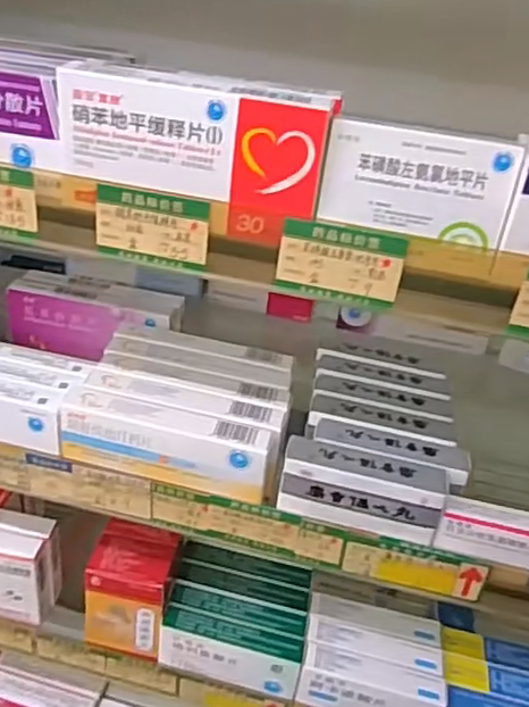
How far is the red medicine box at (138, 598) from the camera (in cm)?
55.5
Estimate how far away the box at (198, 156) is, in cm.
33.9
